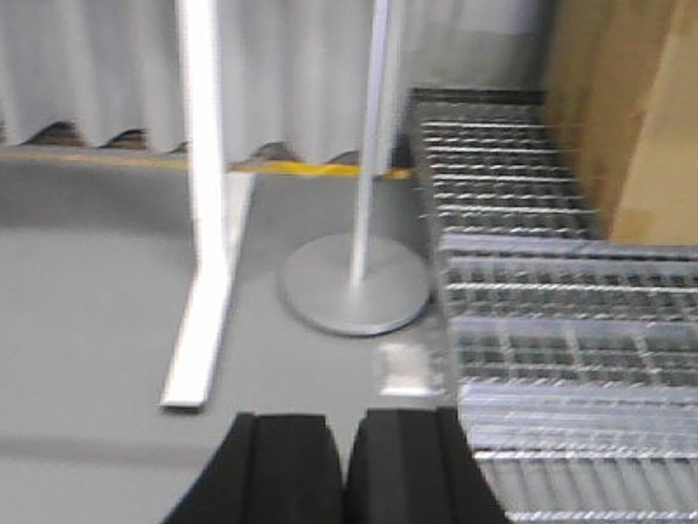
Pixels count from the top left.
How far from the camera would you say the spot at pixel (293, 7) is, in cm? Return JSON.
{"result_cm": 168.4}
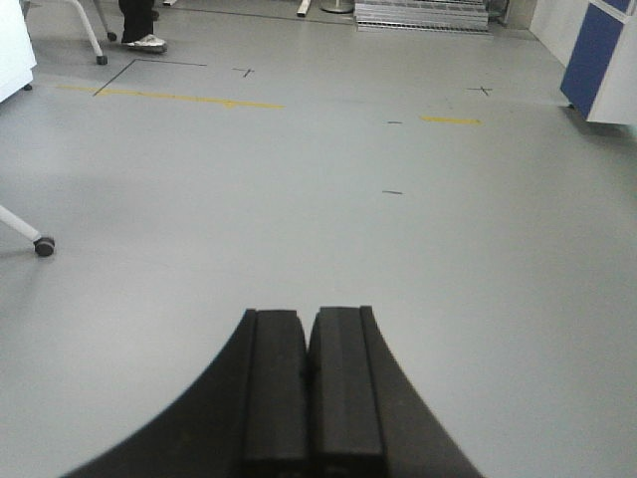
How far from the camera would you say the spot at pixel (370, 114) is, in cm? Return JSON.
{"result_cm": 240.7}
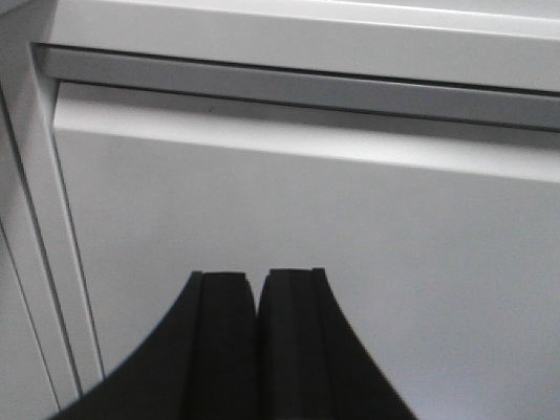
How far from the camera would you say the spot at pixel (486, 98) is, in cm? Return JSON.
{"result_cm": 23.9}
